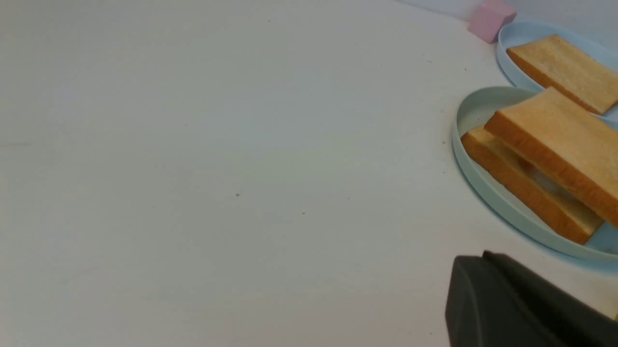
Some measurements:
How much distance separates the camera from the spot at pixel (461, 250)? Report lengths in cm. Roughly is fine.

27

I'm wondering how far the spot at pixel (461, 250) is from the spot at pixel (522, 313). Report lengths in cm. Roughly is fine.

20

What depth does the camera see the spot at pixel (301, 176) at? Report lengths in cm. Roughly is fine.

28

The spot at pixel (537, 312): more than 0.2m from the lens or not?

Nope.

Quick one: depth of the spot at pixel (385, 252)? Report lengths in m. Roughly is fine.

0.26

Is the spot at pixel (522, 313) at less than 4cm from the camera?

Nope.

